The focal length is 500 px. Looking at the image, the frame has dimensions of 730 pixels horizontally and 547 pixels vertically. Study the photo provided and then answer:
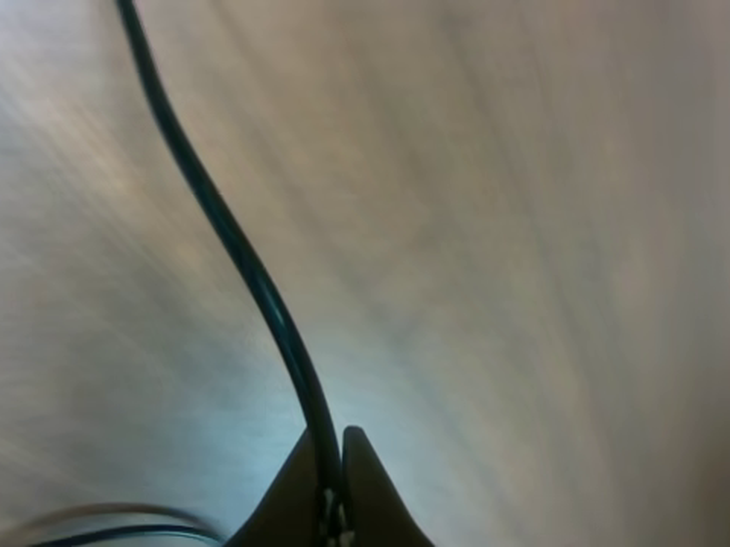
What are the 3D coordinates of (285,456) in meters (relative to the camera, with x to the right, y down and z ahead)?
(-0.033, 0.075, 0.200)

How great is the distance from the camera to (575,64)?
0.797 feet

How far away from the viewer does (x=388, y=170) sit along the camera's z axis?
19.5 centimetres

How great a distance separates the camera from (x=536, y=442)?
30.8cm

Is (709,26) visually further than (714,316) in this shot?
No

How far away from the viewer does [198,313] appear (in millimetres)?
164

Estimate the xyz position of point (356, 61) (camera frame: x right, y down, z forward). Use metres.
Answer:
(-0.003, -0.075, 0.175)

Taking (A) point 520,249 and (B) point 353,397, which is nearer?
(B) point 353,397

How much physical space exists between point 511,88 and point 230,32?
13.0 cm

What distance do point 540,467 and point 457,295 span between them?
157 mm

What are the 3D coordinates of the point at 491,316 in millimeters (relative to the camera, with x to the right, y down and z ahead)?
(64, 22, 254)

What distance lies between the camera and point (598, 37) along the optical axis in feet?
0.814

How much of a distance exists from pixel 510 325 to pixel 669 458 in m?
0.296

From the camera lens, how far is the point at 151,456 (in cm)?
16.7

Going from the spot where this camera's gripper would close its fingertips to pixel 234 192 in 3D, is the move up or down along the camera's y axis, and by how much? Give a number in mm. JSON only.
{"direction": "up", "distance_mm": 61}

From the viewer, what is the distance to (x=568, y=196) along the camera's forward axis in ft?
0.869

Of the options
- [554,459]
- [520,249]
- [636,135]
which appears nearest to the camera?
[520,249]

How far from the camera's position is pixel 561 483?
34.1cm

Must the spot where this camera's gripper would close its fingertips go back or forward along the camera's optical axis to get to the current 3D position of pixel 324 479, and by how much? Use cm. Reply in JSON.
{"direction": "back", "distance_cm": 2.2}

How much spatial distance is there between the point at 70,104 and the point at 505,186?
180 mm

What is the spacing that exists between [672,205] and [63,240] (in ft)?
1.150

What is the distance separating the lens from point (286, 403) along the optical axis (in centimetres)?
19.4

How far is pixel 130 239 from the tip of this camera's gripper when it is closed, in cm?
9.4

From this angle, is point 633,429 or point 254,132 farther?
point 633,429

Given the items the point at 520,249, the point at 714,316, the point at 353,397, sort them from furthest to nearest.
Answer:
the point at 714,316
the point at 520,249
the point at 353,397

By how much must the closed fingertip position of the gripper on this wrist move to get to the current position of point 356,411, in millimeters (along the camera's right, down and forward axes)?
(2, 26, 121)

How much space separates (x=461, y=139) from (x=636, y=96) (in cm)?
13.4
